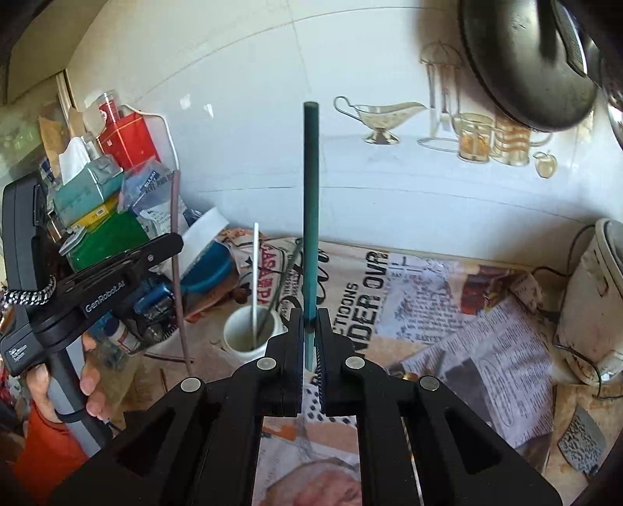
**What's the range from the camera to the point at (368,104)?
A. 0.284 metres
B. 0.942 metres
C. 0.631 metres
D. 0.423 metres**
A

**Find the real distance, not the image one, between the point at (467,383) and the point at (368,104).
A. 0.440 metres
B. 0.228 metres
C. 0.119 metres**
A

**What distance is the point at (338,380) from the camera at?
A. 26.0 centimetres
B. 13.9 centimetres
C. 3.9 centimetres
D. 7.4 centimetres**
D

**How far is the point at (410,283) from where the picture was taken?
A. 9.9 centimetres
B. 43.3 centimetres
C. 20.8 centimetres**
B

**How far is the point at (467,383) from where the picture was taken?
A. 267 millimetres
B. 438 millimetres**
A

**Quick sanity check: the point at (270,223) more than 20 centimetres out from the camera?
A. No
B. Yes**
B

